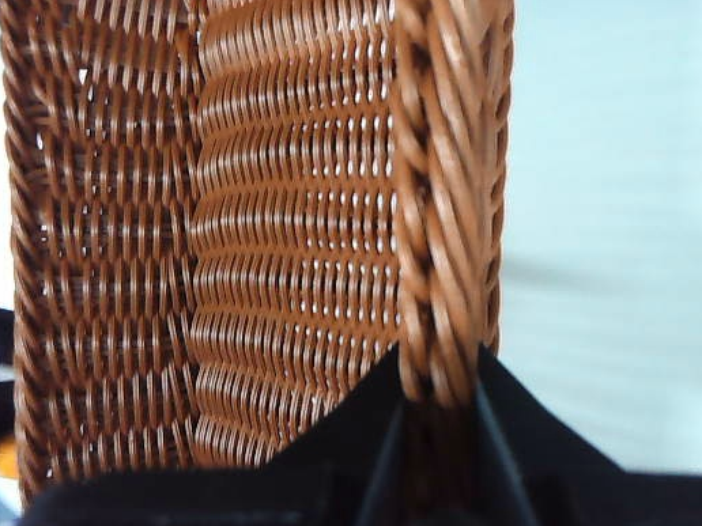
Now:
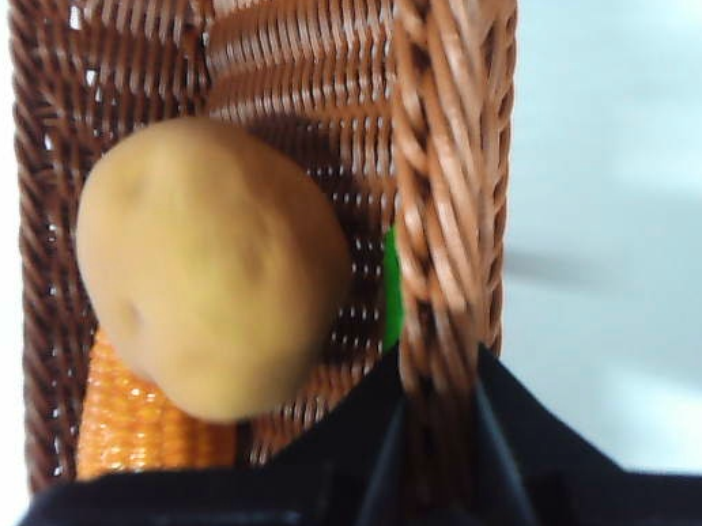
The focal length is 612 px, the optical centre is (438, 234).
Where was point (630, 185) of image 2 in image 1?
[590, 225]
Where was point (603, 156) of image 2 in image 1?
[573, 202]
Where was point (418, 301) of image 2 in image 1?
moved
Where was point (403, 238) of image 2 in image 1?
moved
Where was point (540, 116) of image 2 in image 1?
[531, 170]
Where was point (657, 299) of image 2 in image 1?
[602, 310]
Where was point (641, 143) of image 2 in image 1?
[600, 194]
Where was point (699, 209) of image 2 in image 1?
[637, 245]
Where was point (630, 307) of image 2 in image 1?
[582, 316]
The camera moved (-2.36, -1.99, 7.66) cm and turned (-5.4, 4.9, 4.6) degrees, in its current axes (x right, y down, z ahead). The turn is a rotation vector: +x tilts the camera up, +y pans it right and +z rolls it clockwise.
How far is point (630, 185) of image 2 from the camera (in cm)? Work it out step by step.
In image 1: (590, 225)
Lens distortion: small
With the camera's turn undone = (590, 225) rotated by (5.4, -4.9, -4.6) degrees = (533, 158)
Disparity in x = 533 − 630 = -97 px
Pixels from centre = 533 − 438 = 95 px
Depth = (focal length × move right − pixels from centre × move ahead) / disparity = (612 × (-2.36) − 95 × 7.66) / (-97) = (-1444.32 − 727.7) / (-97) = -2172.02 / (-97) = 22.4 cm
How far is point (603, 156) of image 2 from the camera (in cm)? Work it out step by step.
In image 1: (573, 202)
Lens distortion: small
With the camera's turn undone = (573, 202) rotated by (5.4, -4.9, -4.6) degrees = (515, 136)
Disparity in x = 515 − 603 = -88 px
Pixels from centre = 515 − 438 = 77 px
Depth = (focal length × move right − pixels from centre × move ahead) / disparity = (612 × (-2.36) − 77 × 7.66) / (-88) = (-1444.32 − 589.82) / (-88) = -2034.14 / (-88) = 23.1 cm
